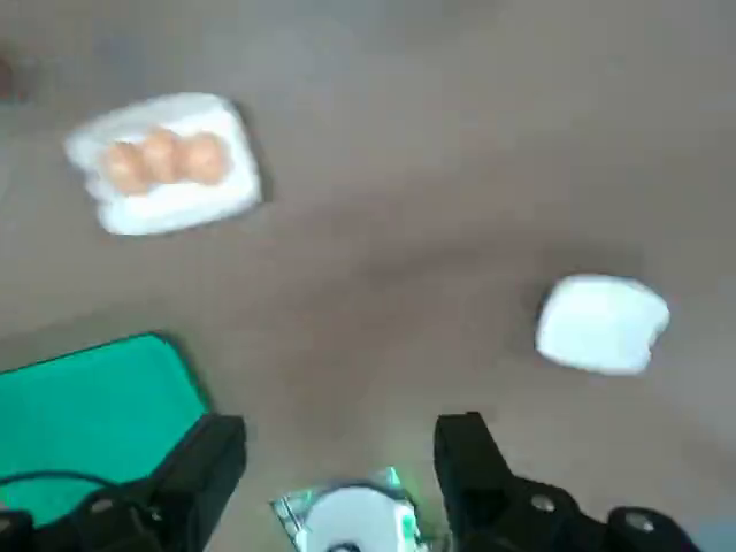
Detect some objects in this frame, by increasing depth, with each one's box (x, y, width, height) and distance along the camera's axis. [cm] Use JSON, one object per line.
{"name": "brown egg", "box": [140, 128, 41, 55], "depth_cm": 45.2}
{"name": "brown egg", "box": [184, 132, 46, 53], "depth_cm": 45.5}
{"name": "brown egg", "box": [101, 143, 49, 52], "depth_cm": 45.5}
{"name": "white foam tray", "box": [66, 93, 196, 143], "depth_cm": 49.1}
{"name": "green cutting board", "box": [0, 334, 207, 189], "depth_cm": 60.1}

